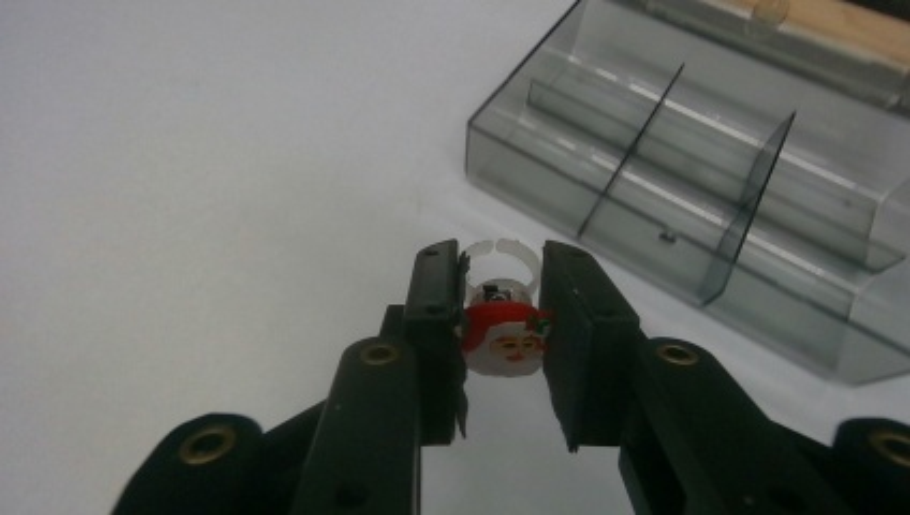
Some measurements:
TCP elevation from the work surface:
8.8 cm
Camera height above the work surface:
19.0 cm
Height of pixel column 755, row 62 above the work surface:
4.0 cm
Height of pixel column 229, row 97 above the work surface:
0.0 cm
